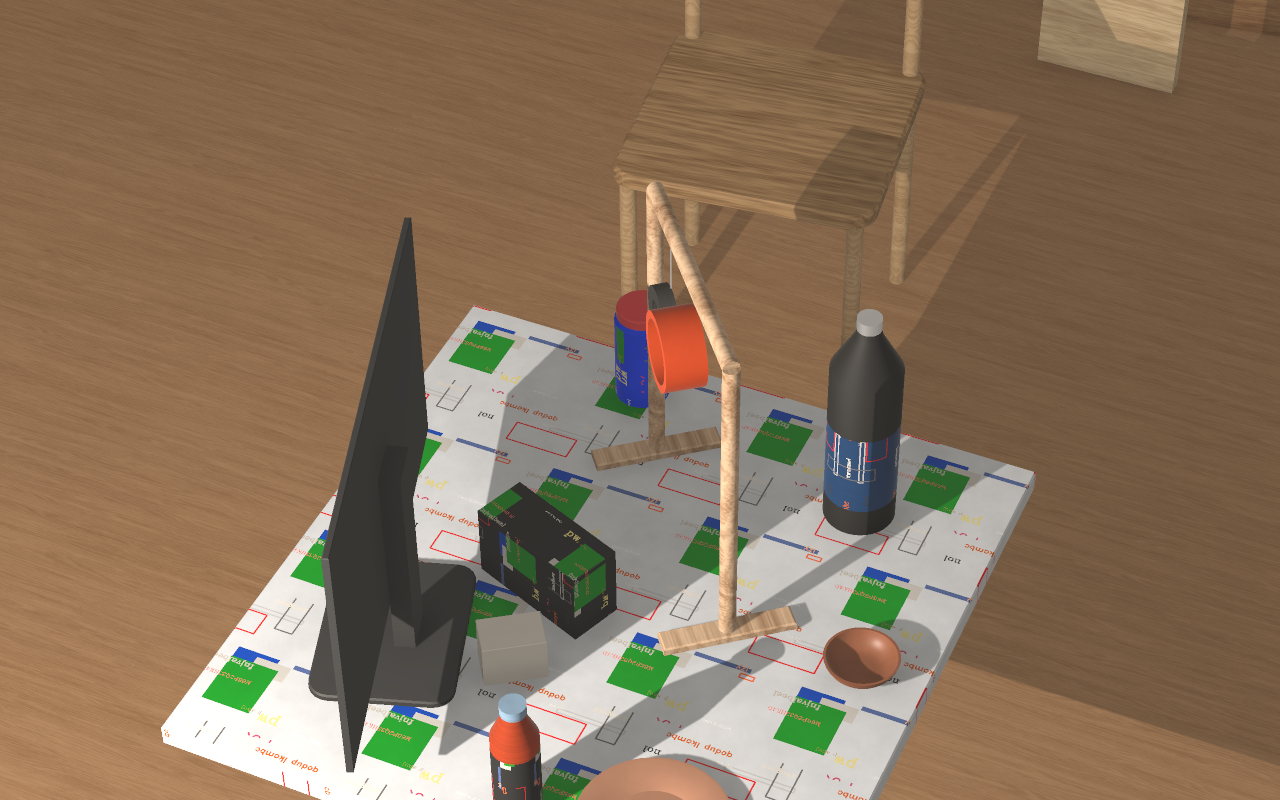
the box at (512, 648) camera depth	3.37m
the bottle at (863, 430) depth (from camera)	3.46m
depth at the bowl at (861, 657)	3.43m
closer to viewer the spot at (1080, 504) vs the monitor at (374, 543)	the monitor at (374, 543)
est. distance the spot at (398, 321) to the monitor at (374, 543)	0.26m
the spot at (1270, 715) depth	4.56m
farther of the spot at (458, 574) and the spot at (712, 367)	the spot at (712, 367)
